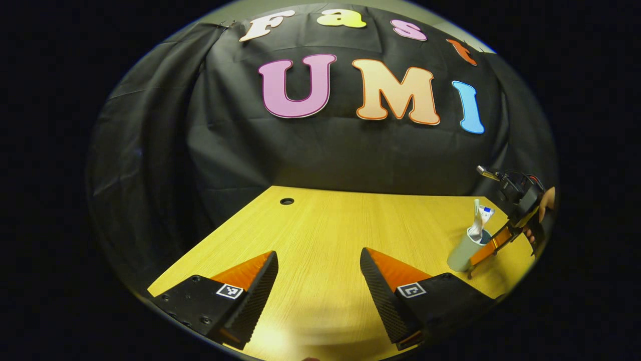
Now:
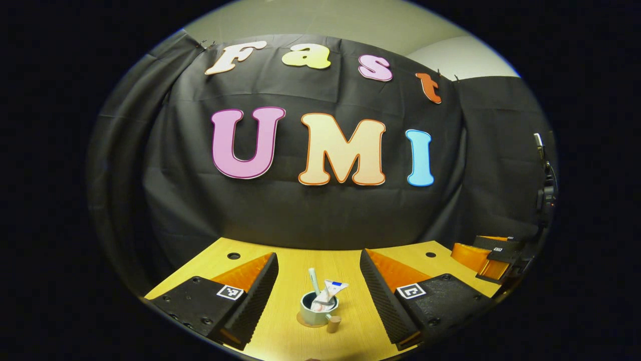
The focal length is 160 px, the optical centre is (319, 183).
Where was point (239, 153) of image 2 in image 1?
[293, 94]
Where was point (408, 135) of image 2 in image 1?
[455, 85]
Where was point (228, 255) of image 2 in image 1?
[281, 201]
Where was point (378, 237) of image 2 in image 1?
[434, 183]
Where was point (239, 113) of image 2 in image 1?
[288, 62]
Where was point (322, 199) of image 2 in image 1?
[381, 136]
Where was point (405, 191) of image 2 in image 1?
[459, 135]
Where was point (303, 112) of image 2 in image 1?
[352, 58]
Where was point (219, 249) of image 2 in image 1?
[268, 198]
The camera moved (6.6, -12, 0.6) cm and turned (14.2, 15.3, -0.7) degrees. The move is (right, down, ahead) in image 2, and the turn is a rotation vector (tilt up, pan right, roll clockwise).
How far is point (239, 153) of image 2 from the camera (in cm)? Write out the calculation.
In image 1: (293, 94)
Lens distortion: too large to triangulate
Depth ≈ 56.2 cm
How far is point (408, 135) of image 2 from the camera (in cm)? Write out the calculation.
In image 1: (455, 85)
Lens distortion: too large to triangulate
Depth ≈ 61.4 cm
